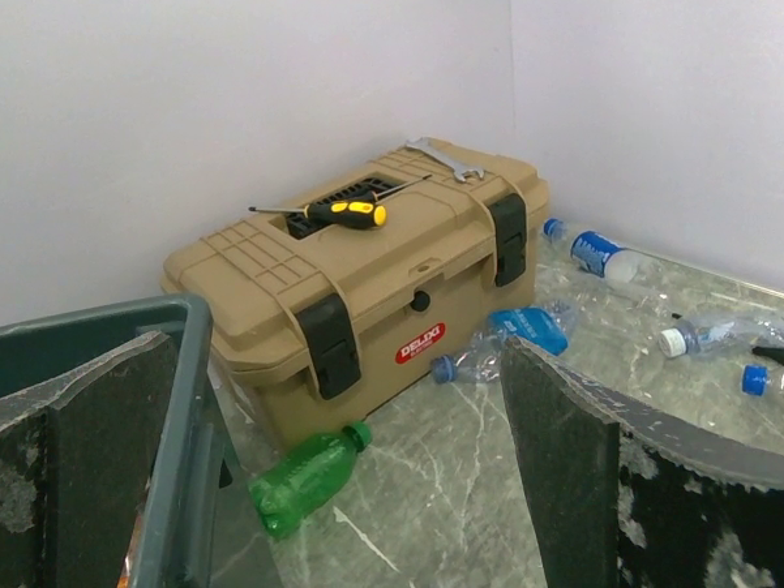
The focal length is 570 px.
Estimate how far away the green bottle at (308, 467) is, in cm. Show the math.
True size ≈ 6.3 cm
Endpoints: (294, 448), (331, 497)
Size in the image = sqrt((331 - 294)^2 + (497 - 448)^2) = 61 px
Distance from the camera = focal length * true size / size in the image = 570 * 6.3 / 61 = 58.9 cm
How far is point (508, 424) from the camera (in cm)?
63.5
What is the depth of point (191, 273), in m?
0.614
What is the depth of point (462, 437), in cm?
63.1
